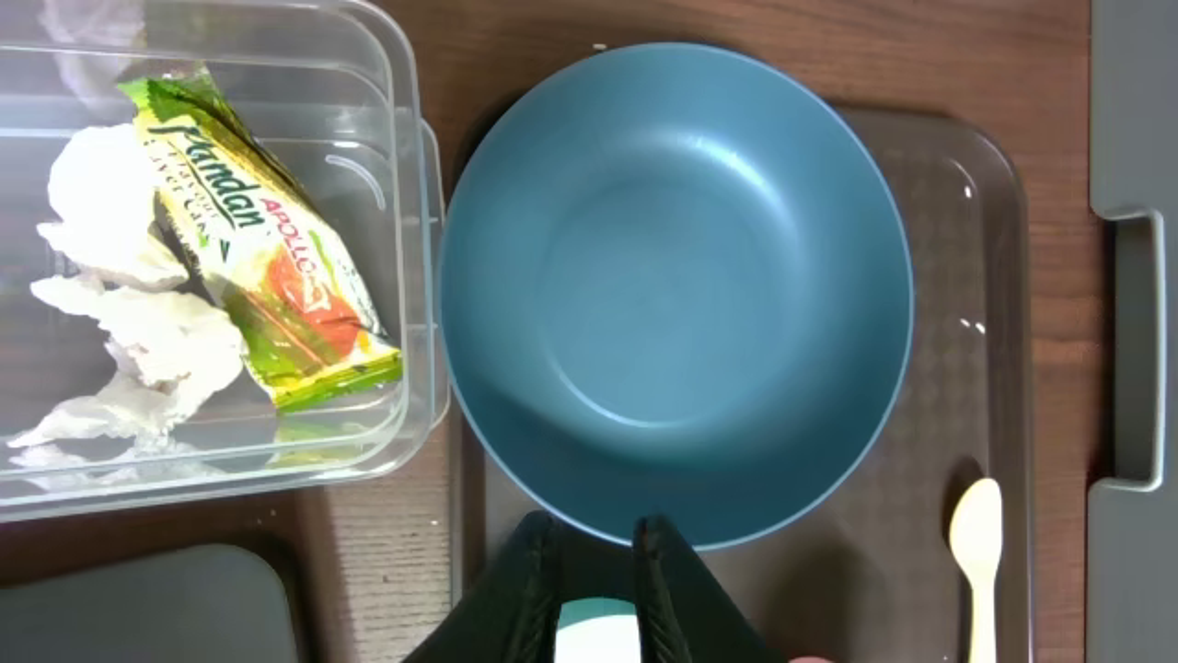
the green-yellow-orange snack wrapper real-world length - 4.8 inches
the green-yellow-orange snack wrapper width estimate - 2.0 inches
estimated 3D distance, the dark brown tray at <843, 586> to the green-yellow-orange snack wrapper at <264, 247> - 12.3 inches
